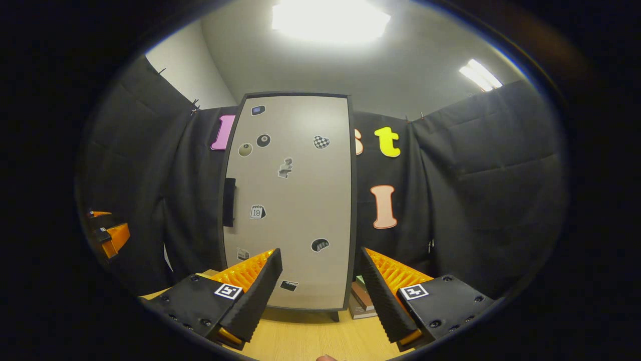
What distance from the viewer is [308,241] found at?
0.395 m

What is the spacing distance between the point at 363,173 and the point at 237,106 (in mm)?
1095

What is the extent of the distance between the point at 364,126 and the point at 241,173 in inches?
37.21

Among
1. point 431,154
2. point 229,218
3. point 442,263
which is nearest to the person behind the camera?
point 229,218

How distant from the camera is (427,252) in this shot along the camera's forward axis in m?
0.780

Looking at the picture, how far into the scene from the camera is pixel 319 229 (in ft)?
1.309

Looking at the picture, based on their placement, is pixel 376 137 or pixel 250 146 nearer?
pixel 250 146

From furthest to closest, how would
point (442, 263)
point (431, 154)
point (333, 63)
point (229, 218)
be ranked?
point (333, 63)
point (431, 154)
point (442, 263)
point (229, 218)

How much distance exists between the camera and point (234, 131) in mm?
438

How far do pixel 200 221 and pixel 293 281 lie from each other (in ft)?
2.682

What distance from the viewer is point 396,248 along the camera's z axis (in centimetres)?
86.6

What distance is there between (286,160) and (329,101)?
0.879 ft

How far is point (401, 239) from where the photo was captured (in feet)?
2.847

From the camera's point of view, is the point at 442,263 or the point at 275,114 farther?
the point at 442,263

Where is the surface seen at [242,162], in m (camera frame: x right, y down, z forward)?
(-0.229, -0.073, 0.421)

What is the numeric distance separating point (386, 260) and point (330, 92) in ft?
1.860

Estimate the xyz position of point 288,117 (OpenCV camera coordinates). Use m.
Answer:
(-0.102, -0.236, 0.449)

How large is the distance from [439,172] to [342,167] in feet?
2.500

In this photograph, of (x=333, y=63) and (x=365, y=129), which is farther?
(x=333, y=63)

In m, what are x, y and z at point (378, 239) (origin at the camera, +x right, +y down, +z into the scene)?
(0.369, 0.402, 0.928)

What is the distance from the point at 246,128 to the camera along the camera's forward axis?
0.441m

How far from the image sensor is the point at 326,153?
1.404ft

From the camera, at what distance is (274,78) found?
6.765 feet
